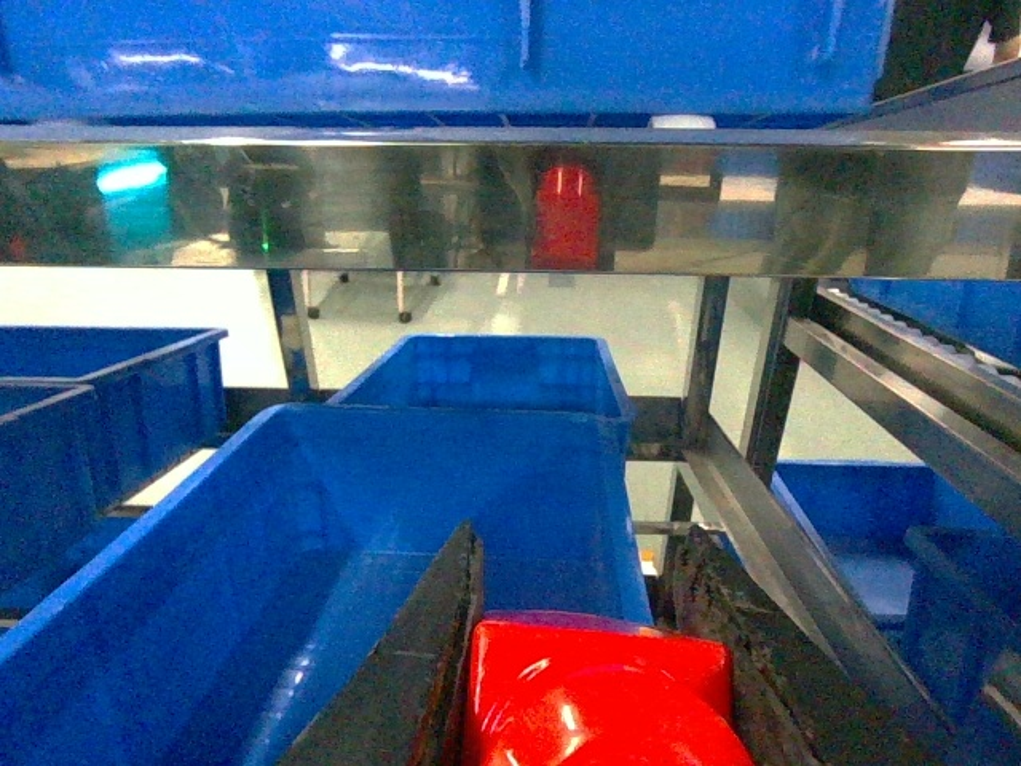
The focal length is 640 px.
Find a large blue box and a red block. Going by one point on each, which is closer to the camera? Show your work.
Large blue box: at (321, 544), depth ≈ 66.0 cm
Red block: at (599, 694), depth ≈ 6.7 cm
Compare the depths: 6.7 < 66.0
Answer: red block
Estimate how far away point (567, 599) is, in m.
0.592
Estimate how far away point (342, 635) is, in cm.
55.3
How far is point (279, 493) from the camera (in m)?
0.605
